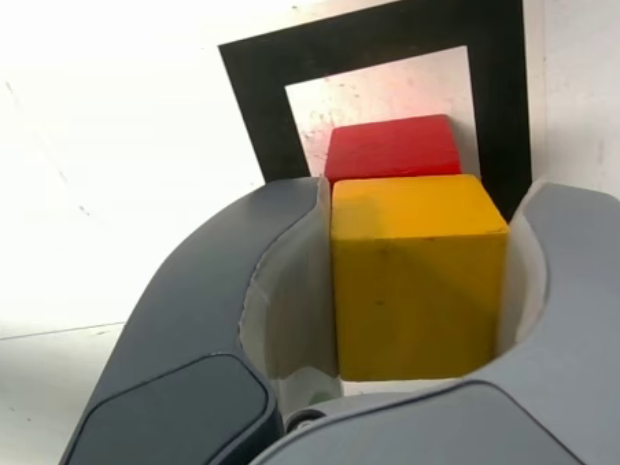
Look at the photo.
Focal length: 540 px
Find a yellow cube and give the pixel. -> <416, 272>
